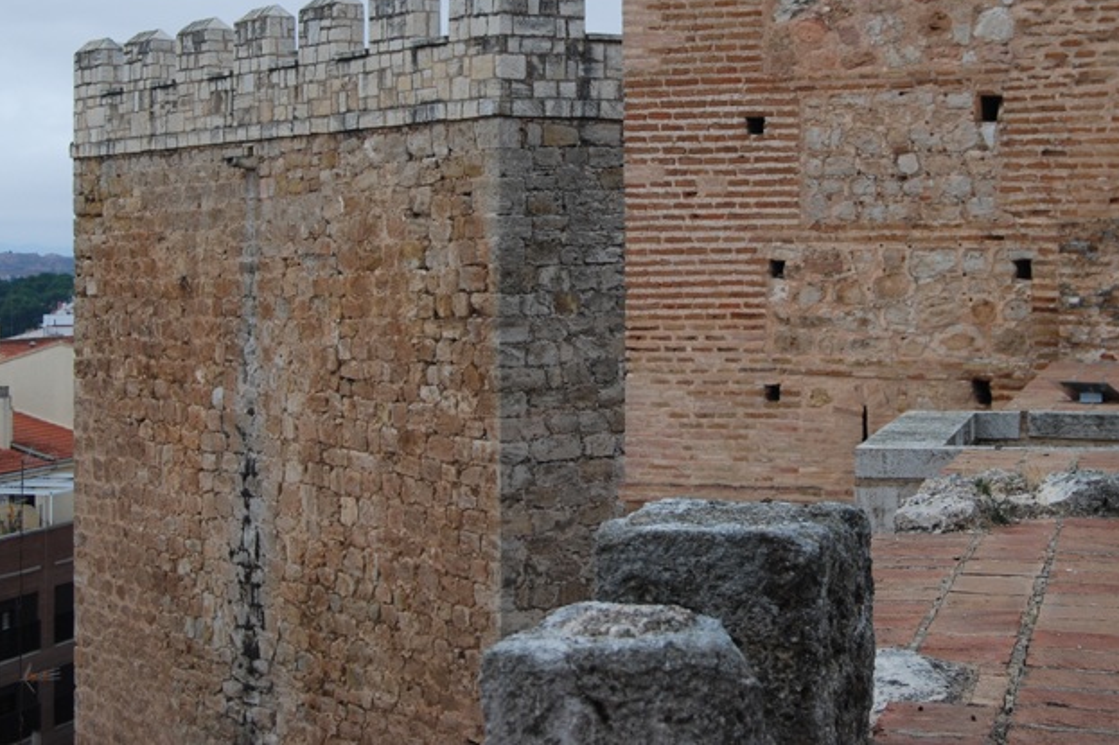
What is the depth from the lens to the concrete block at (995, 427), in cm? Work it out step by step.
Opposite edges: (973, 428), (1023, 428)
Real size across the view ≈ 20.6 cm
Size in the image = 1023 - 973 = 50 px
Focal length ≈ 1900 px
Depth = focal length × real size / size in the image = 1900 × 20.6 / 50 = 782.8 cm
